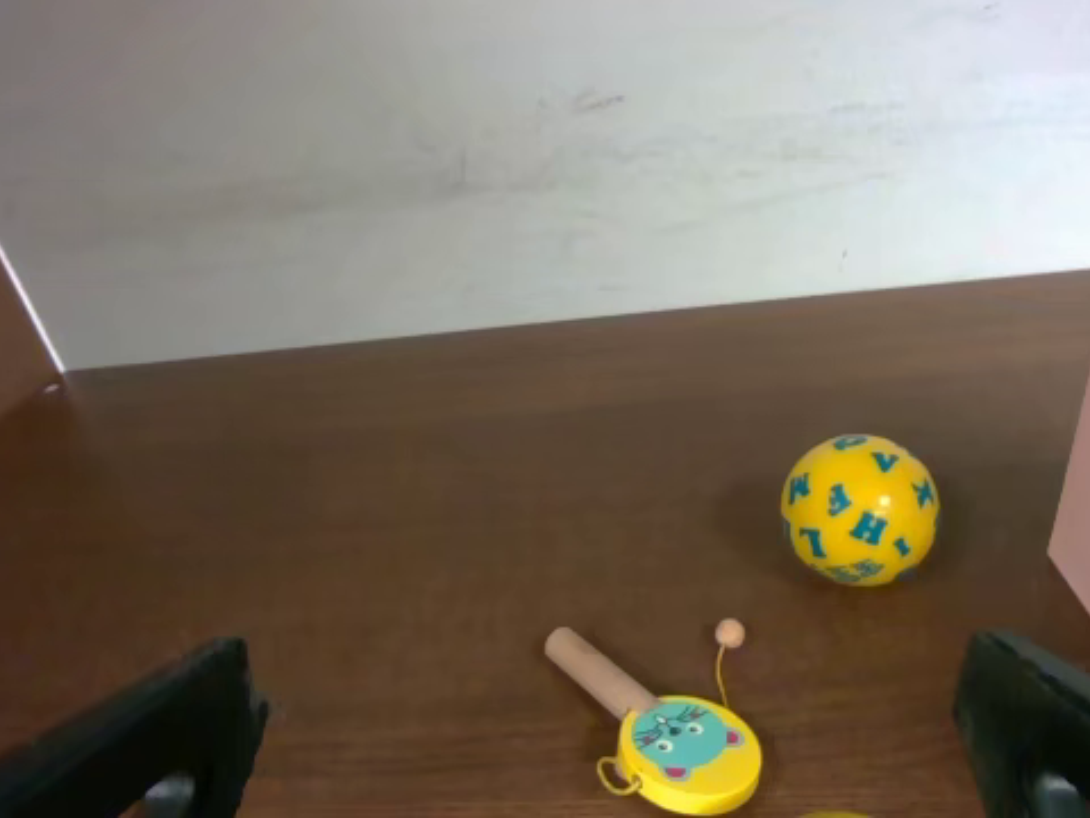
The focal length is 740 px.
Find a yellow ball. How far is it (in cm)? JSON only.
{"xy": [857, 503], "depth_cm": 31.4}
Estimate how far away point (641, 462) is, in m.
0.447
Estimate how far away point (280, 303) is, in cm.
65.0
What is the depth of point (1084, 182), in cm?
58.3
